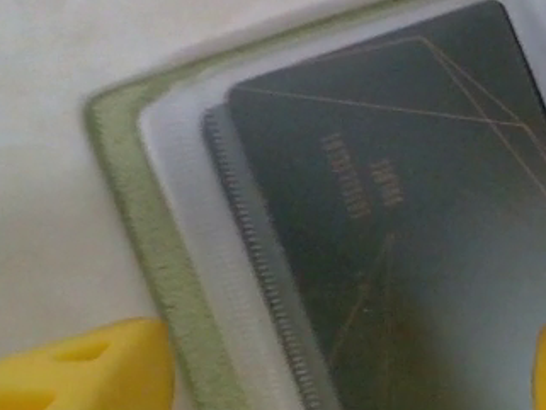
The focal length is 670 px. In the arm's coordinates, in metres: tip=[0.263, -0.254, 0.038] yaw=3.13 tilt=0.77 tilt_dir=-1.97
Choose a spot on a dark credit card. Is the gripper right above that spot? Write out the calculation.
Dark credit card: pixel (410, 242)
Spot straight below the gripper: (304, 341)
Gap right in the picture ≈ 0.020 m
Gap up in the picture ≈ 0.017 m
Picture right, in the arm's axes = (cos(yaw), sin(yaw)) = (cos(3.13), sin(3.13)) = (-1.000, 0.012)
Picture up, in the arm's axes = (-sin(yaw), cos(yaw)) = (-0.012, -1.000)
Move = gap right × picture right + gap up × picture up = 0.020 × (-1.000, 0.012) + 0.017 × (-0.012, -1.000) = (-0.020, -0.017) m
Goal = tip + move = (0.263, -0.254) + (-0.020, -0.017) = (0.243, -0.271) m
Distance to move = √((-0.020)² + (-0.017)²) = 0.026 m
Lined up (within 0.02 m)? 0.026 ≥ 0.02, so no
